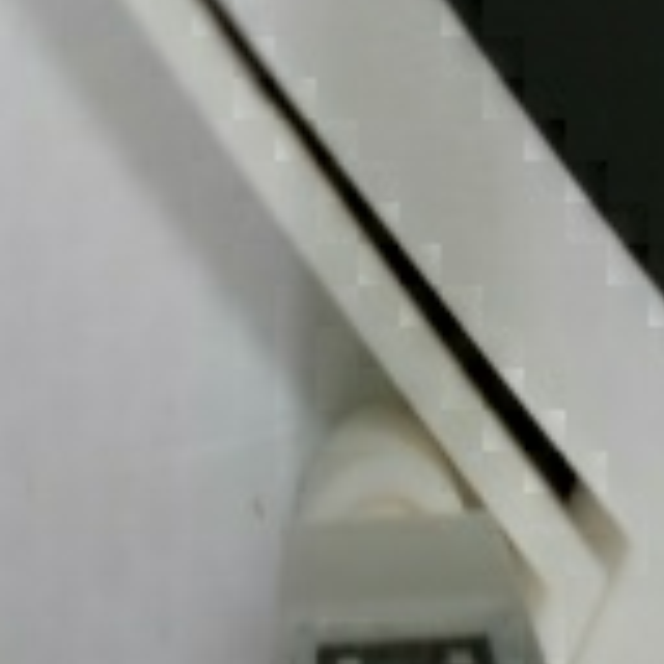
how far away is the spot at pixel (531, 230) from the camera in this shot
4.8 in.
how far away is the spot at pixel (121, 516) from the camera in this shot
6.0 in.
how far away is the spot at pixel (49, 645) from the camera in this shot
6.1 in.
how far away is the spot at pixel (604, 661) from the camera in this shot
5.0 in.
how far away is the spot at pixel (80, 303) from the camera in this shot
5.9 in.
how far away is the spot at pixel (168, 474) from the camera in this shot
6.0 in.
